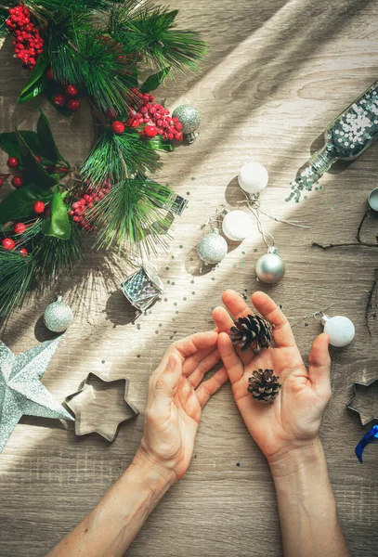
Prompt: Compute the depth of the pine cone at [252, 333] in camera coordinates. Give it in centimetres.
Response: Depth: 81.9 cm.

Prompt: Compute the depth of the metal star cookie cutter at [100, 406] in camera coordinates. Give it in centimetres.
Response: Depth: 86.3 cm.

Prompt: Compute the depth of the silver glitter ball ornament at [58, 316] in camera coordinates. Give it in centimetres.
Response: Depth: 83.9 cm.

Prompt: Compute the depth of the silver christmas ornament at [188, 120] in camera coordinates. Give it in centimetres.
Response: Depth: 83.6 cm.

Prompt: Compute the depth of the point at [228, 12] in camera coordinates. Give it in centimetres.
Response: Depth: 85.9 cm.

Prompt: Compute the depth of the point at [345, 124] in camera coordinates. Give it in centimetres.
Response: Depth: 83.6 cm.

